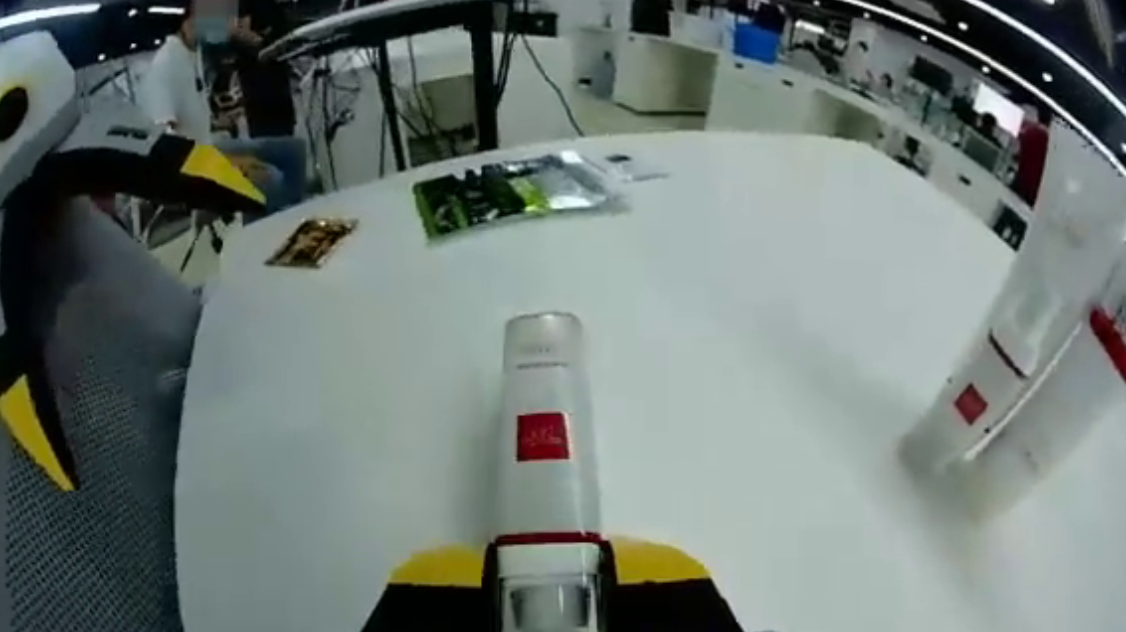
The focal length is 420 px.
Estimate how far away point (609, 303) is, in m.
0.23
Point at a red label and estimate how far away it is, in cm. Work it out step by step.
Pixel: (546, 440)
Opposite edges: (517, 438), (568, 435)
Apparent size = √((568 - 517)² + (438 - 435)²) = 51 px
Physical size ≈ 1.5 cm
Distance = focal length × physical size / apparent size = 420 × 1.5 / 51 = 12.4 cm
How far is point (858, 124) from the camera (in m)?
1.92
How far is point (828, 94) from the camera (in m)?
1.68
